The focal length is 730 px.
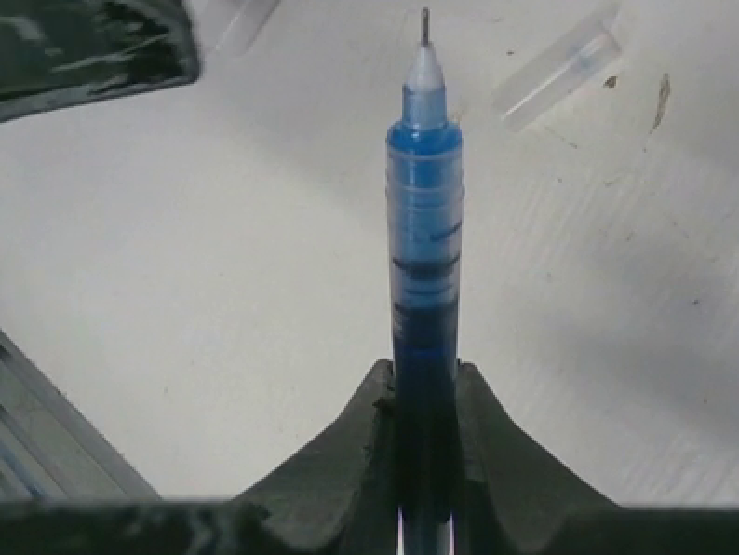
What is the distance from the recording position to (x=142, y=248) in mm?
334

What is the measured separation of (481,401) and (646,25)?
5.57 inches

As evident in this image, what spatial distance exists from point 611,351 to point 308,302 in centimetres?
11.7

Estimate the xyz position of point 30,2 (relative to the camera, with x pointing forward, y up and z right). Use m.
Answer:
(0.107, 0.039, -0.048)

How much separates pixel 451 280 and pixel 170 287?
0.809ft

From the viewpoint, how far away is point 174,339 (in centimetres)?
32.2

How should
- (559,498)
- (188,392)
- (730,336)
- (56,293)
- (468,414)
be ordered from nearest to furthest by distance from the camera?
(559,498) → (468,414) → (730,336) → (188,392) → (56,293)

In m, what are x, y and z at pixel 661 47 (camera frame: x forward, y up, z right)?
(0.200, 0.065, 0.083)

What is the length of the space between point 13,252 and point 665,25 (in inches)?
13.33

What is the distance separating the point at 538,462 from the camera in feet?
0.294

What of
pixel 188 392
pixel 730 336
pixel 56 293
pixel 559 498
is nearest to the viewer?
pixel 559 498

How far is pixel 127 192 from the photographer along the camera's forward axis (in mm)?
340

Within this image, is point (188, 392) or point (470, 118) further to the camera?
point (188, 392)

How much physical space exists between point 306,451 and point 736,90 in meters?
0.160

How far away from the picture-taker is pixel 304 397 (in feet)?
0.914

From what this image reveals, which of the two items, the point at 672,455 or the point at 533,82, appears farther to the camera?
the point at 533,82

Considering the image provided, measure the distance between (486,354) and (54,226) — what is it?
24.5cm

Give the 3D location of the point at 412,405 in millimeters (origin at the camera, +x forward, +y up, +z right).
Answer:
(108, -19, 7)

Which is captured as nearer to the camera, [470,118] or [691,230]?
[691,230]

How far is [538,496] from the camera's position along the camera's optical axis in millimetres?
78

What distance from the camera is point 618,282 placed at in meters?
0.207

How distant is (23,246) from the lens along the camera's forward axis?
15.40 inches

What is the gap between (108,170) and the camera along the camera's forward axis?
13.70 inches
